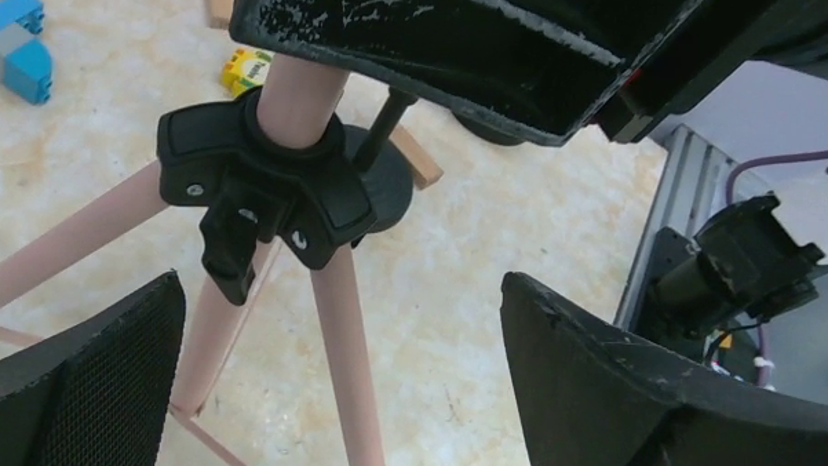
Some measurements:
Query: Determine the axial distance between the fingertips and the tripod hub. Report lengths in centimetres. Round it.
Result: 2 centimetres.
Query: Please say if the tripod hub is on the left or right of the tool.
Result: Left.
